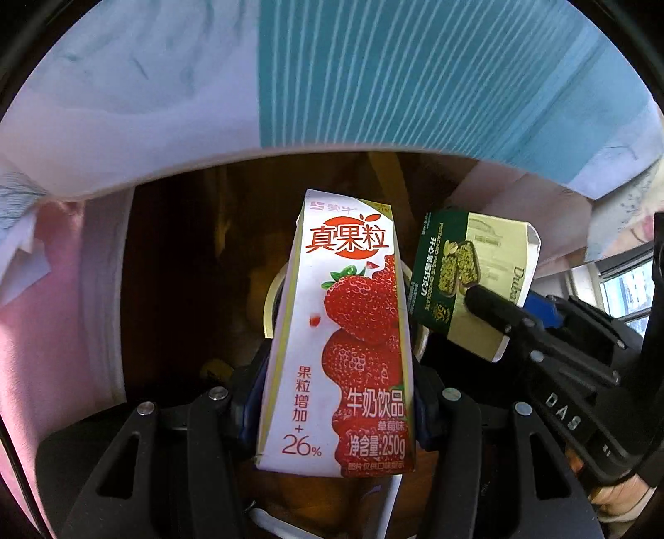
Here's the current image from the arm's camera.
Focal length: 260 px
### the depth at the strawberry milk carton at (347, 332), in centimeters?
8.5 cm

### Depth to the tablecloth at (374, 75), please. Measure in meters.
0.061 m

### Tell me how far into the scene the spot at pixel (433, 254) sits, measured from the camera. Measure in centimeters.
17.1 cm

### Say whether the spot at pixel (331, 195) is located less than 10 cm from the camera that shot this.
No

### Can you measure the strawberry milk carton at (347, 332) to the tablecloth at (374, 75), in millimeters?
87 mm

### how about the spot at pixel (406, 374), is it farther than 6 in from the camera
No

